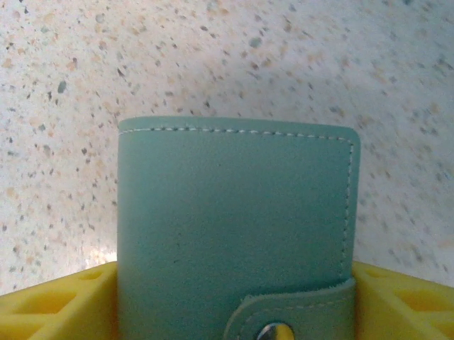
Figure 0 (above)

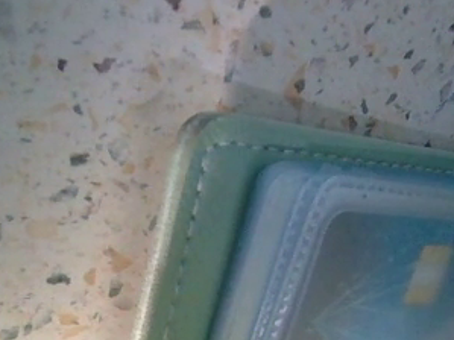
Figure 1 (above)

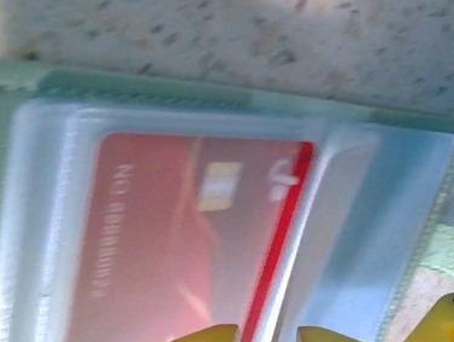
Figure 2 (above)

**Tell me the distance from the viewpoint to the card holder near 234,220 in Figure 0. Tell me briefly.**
Approximately 66 mm.

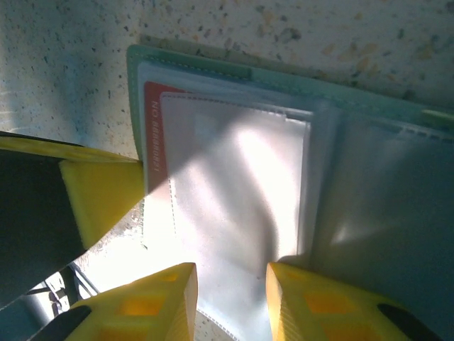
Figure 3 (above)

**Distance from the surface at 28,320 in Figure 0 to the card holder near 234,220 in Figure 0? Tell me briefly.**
Best guess: 49 mm.

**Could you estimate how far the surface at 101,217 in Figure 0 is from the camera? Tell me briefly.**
Depth: 121 mm.

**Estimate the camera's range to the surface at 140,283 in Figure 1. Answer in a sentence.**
Its depth is about 81 mm.

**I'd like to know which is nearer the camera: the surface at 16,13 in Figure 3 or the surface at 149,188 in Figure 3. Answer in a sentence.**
Pretty sure it's the surface at 149,188 in Figure 3.

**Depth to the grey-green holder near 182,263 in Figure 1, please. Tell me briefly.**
78 mm.

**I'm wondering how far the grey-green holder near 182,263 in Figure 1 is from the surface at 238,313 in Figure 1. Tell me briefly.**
Best guess: 12 mm.

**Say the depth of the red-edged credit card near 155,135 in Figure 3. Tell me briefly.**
Depth: 112 mm.

